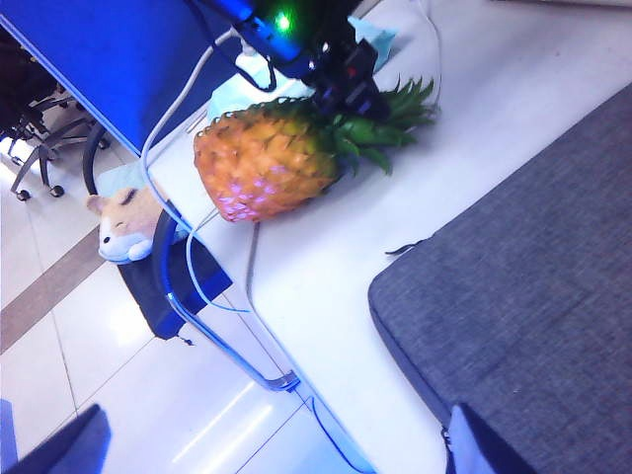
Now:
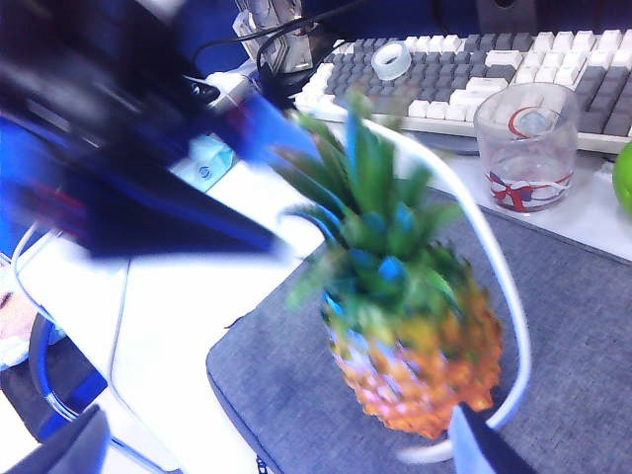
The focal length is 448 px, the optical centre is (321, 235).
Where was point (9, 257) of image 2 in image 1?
[139, 149]
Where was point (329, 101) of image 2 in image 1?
out of view
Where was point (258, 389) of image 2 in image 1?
[445, 342]
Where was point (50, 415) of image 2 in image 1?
[168, 312]
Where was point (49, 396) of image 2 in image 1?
[169, 294]
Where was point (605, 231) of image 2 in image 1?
out of view
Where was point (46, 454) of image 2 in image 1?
on the gripper
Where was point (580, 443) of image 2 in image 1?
out of view
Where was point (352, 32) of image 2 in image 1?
out of view
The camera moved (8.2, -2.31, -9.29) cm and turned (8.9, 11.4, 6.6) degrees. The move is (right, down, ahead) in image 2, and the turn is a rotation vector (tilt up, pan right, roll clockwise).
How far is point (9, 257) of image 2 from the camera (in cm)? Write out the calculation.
Same point in image 1: (139, 149)
Lens distortion: small
With the camera's turn undone = (139, 149) rotated by (-8.9, -11.4, -6.6) degrees = (22, 243)
Disparity in y = 243 - 257 = -14 px
Pixels from centre = 243 - 235 = 8 px
Depth = (focal length * move down - pixels from centre * move ahead) / disparity = (448 * (-2.31) - 8 * (-9.29)) / (-14) = (-1034.88 - (-74.32)) / (-14) = -960.56 / (-14) = 68.6 cm
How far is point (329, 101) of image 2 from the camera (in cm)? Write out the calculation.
Same point in image 1: out of view, so can't triangulate
Depth by eye ≈ 61.4 cm
